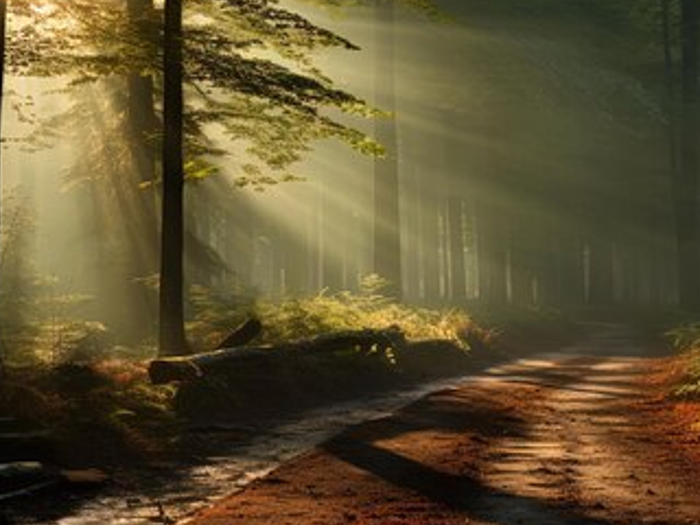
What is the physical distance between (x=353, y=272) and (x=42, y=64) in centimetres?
5049

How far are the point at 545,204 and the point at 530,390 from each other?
33.2 metres

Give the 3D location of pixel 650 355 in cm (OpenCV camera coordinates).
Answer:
(836, 258, 2605)

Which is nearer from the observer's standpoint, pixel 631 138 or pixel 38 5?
pixel 38 5

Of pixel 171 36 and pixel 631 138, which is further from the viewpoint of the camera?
pixel 631 138

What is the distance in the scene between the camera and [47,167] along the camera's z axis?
5514 centimetres

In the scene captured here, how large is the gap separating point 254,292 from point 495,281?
24470 mm

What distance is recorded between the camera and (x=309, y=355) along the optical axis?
1725 centimetres

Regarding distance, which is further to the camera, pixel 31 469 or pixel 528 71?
pixel 528 71

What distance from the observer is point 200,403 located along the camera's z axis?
13.5 meters

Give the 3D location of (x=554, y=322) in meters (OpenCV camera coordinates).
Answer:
(8.20, 2.41, 37.49)

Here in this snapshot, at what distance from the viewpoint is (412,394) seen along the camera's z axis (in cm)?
1654

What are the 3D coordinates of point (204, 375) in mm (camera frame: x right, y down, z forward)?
(-2221, 1718, 14184)

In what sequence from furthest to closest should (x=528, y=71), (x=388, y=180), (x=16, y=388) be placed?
1. (x=528, y=71)
2. (x=388, y=180)
3. (x=16, y=388)

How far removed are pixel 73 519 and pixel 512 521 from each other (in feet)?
11.7

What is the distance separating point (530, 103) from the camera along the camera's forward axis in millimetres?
41488

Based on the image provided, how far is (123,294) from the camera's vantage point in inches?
884

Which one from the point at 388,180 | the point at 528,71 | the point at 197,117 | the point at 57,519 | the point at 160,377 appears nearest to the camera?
the point at 57,519

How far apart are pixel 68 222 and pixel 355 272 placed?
2754 cm

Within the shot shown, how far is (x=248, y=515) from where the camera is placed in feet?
25.3

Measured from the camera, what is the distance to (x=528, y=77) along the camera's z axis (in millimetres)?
36842

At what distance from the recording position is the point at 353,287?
6166 centimetres

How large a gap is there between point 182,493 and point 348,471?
1.83m
